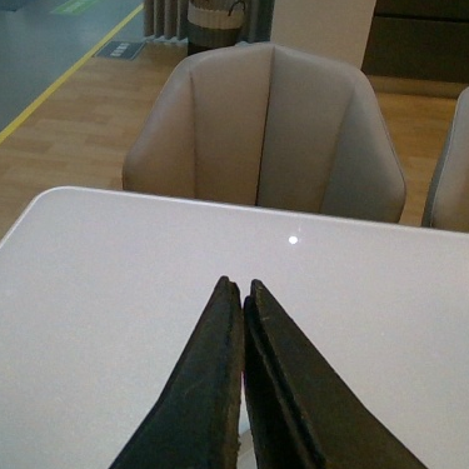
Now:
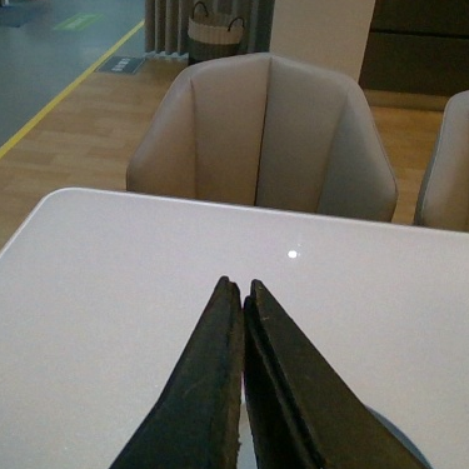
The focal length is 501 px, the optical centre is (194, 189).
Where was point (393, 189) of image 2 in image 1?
[401, 186]
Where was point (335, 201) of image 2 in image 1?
[340, 199]
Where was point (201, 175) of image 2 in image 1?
[201, 171]
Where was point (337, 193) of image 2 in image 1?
[342, 190]
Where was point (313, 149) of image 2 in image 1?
[317, 144]
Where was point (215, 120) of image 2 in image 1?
[215, 114]
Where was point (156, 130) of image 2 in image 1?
[154, 125]
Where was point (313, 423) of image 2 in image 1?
on the gripper
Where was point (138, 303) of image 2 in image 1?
[133, 312]
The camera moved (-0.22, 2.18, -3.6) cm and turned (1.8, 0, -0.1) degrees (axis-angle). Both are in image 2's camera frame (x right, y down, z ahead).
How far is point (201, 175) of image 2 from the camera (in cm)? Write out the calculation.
In image 1: (201, 171)
Lens distortion: small
Without the rotation = (201, 171) rotated by (-1.8, 0, 0.1) degrees = (201, 187)
Shift in y = 187 - 175 = 12 px
Pixels from centre = 187 - 189 = -2 px
Depth = (focal length · move down - pixels from centre · move ahead) / shift = (501 · 2.18 - (-2) · (-3.6)) / 12 = (1092.18 - 7.2) / 12 = 1084.98 / 12 = 90.4 cm
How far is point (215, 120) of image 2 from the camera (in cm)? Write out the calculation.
In image 1: (215, 114)
Lens distortion: small
Without the rotation = (215, 114) rotated by (-1.8, 0, 0.1) degrees = (215, 130)
Shift in y = 130 - 120 = 10 px
Pixels from centre = 130 - 189 = -59 px
Depth = (focal length · move down - pixels from centre · move ahead) / shift = (501 · 2.18 - (-59) · (-3.6)) / 10 = (1092.18 - 212.4) / 10 = 879.78 / 10 = 88.0 cm
